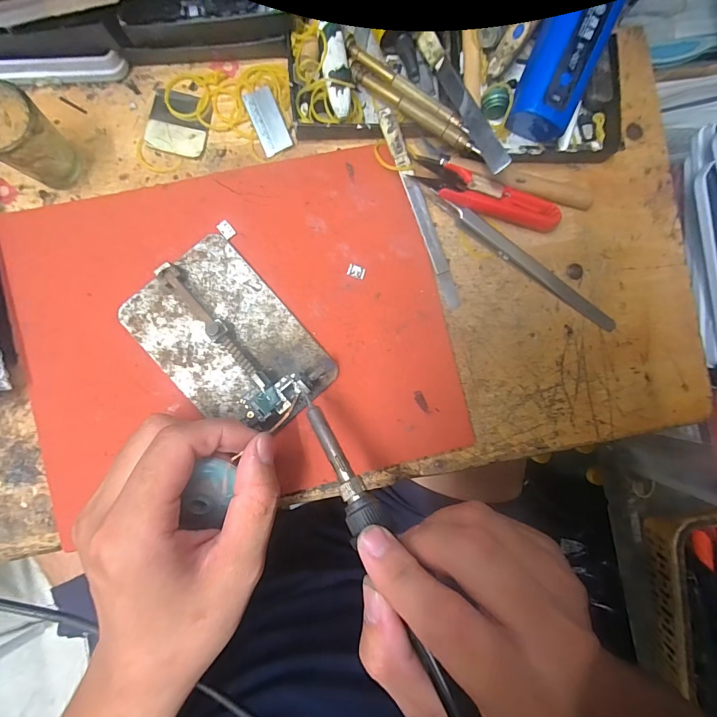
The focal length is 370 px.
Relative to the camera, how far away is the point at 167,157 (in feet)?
0.771

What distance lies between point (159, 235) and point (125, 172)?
4.6cm

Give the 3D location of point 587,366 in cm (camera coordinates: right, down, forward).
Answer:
(15.6, 0.6, 25.5)

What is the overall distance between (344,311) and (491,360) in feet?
0.339

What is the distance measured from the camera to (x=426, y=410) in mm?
241

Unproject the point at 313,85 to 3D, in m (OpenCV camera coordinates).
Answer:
(-0.028, -0.170, 0.234)

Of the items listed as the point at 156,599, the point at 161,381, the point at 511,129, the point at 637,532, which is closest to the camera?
the point at 156,599

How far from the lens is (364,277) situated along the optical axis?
0.240 m

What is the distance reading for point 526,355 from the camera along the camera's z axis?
25.2 centimetres

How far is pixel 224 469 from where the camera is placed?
0.635 feet

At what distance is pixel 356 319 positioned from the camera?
0.786 feet

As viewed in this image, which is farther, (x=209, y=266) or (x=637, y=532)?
(x=637, y=532)

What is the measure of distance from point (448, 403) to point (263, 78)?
23.8 cm

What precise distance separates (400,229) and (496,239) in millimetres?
66

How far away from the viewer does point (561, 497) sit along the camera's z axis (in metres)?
0.703

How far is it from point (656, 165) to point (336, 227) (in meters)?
0.228

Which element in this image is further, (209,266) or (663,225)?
(663,225)

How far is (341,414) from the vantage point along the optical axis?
0.236 metres

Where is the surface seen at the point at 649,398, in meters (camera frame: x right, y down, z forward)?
(0.201, 0.027, 0.258)

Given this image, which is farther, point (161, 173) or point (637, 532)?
point (637, 532)

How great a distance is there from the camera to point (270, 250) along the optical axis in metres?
0.235

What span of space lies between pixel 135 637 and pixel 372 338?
184 millimetres

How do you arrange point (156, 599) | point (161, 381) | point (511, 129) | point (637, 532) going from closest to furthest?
point (156, 599) → point (161, 381) → point (511, 129) → point (637, 532)
